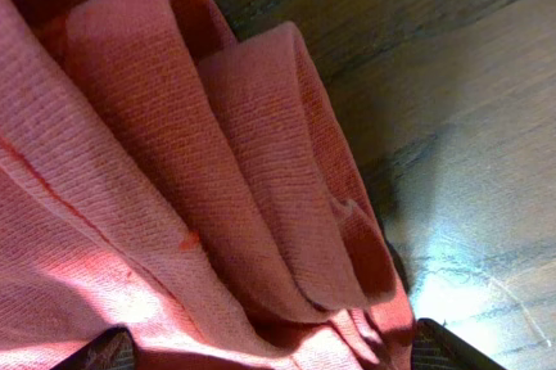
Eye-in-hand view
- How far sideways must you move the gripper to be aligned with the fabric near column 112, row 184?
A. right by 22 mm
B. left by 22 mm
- B
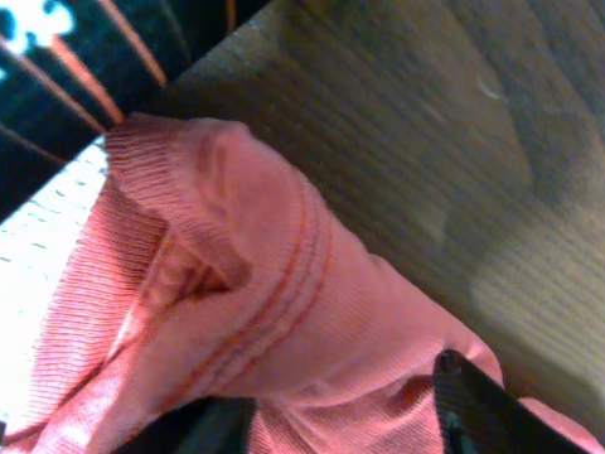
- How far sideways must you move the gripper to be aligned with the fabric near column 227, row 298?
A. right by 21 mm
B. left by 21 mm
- B
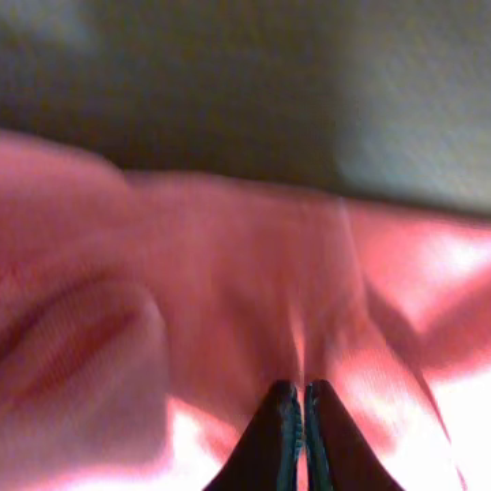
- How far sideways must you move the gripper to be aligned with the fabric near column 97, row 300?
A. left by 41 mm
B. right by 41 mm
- A
